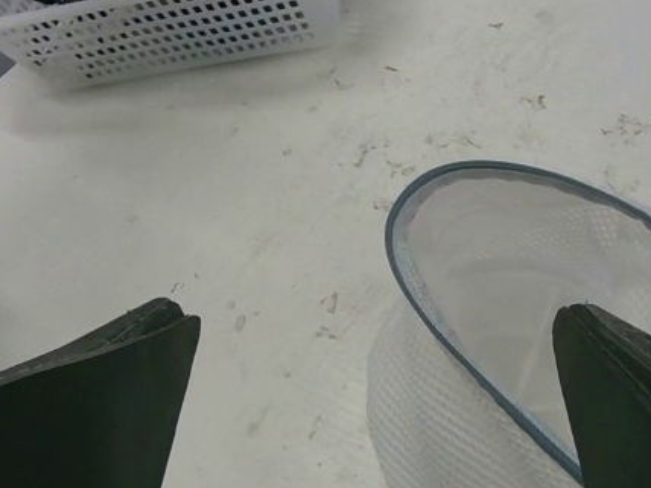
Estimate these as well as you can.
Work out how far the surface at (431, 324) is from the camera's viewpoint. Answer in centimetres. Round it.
24
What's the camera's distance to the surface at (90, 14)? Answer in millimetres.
524
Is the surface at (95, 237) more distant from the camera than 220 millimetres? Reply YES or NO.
YES.
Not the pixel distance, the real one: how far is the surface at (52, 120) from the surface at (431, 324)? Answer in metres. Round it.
0.50
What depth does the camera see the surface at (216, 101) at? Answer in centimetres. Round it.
57
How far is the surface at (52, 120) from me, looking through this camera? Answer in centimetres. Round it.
62
